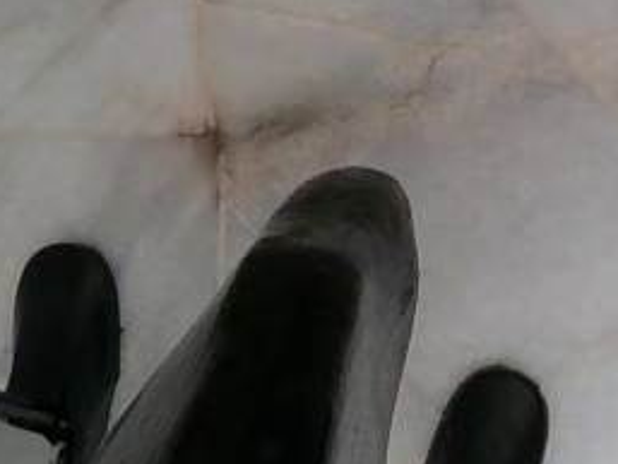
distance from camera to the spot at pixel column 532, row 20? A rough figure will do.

66 centimetres from the camera.

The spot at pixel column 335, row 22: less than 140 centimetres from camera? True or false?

true

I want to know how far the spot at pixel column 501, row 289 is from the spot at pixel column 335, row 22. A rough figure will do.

My estimate is 22 centimetres.

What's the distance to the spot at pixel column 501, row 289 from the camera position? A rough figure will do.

Roughly 65 centimetres from the viewpoint.

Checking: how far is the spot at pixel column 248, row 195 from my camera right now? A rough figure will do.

Roughly 69 centimetres.

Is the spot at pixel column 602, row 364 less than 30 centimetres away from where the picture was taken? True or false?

false

